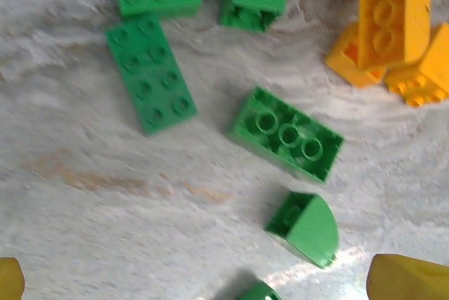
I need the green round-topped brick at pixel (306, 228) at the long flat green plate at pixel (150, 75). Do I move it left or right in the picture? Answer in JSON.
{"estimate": "left"}

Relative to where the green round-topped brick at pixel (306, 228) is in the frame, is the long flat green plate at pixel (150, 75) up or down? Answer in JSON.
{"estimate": "up"}

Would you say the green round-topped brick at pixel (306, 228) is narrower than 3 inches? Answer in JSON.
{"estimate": true}

